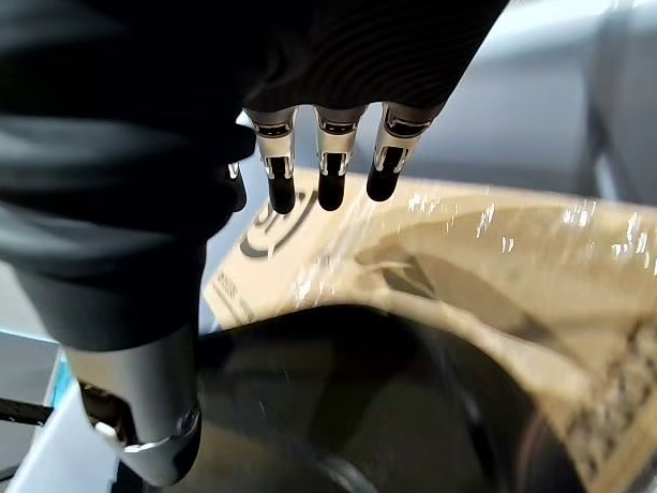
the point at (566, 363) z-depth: 117 millimetres
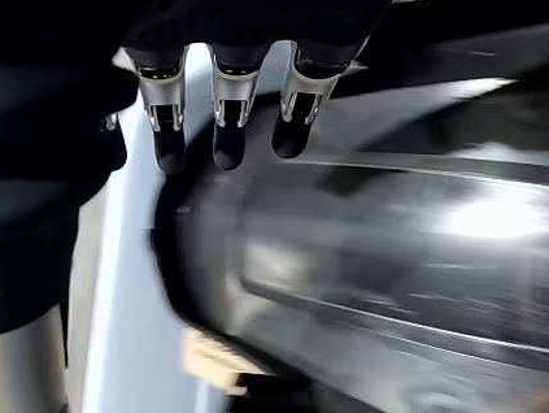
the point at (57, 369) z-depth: 63 millimetres
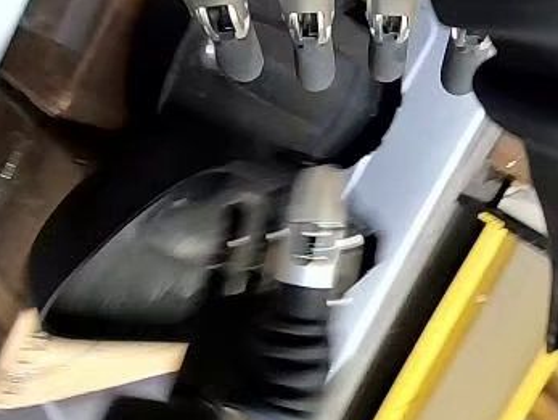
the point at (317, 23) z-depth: 156 millimetres
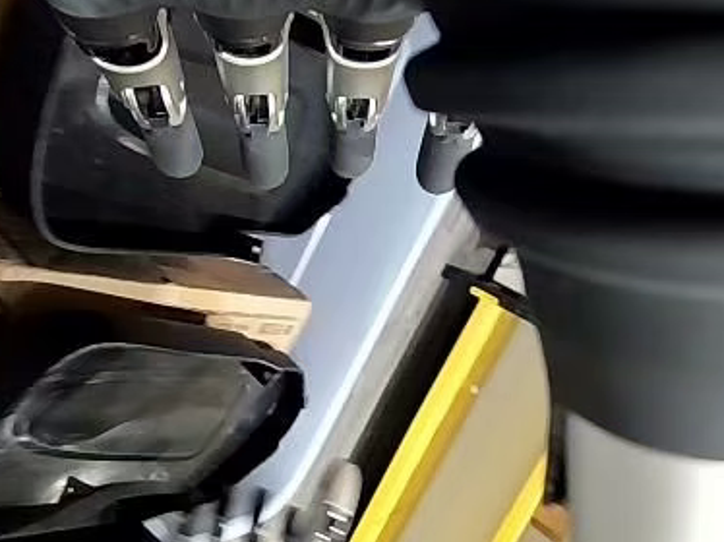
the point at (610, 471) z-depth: 72 millimetres
